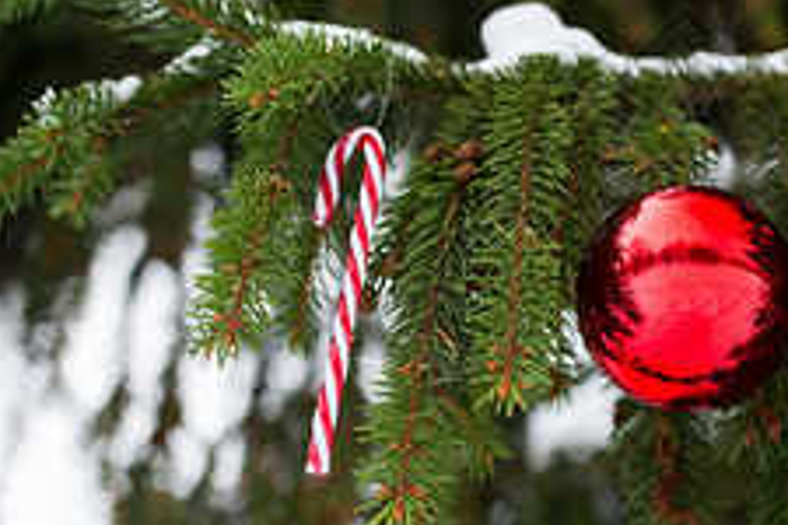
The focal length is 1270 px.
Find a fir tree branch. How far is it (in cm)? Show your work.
Pixel: (523, 236)
Endpoints: (513, 407), (534, 61)
Size in the image = √((534 - 513)² + (407 - 61)²) = 347 px
Actual size ≈ 13.0 cm
Distance = focal length × actual size / size in the image = 1270 × 13.0 / 347 = 47.6 cm
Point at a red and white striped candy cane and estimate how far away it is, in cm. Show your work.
Pixel: (348, 281)
Endpoints: (320, 474), (362, 127)
Size in the image = √((362 - 320)² + (474 - 127)²) = 350 px
Actual size ≈ 13.1 cm
Distance = focal length × actual size / size in the image = 1270 × 13.1 / 350 = 47.5 cm
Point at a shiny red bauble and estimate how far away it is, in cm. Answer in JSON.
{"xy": [688, 299], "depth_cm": 45.8}
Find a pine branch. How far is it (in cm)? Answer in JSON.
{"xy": [429, 362], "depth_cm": 47.9}
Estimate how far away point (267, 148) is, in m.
0.494
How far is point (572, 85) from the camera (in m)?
0.550
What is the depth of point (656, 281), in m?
0.460
